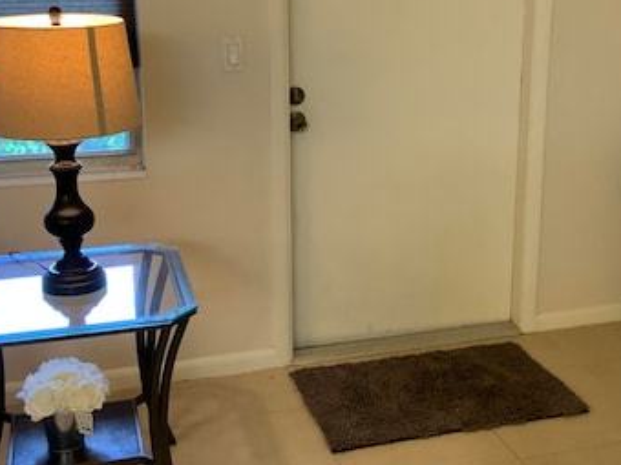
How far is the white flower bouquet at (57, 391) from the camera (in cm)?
222.5
